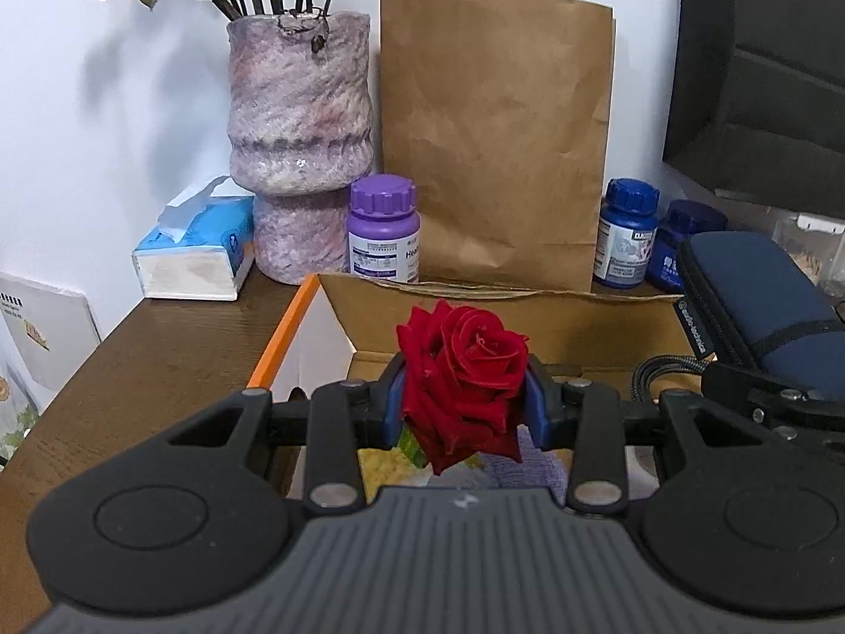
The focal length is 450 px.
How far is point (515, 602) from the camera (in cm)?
3.9
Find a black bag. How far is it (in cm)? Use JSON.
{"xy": [797, 66], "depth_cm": 28.4}
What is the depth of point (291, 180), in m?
0.332
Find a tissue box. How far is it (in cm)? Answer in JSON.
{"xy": [210, 260], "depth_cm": 33.9}
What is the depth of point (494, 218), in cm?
39.1
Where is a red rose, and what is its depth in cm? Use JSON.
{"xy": [465, 363], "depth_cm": 12.1}
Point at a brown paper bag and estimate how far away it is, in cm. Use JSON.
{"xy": [495, 85], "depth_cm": 34.9}
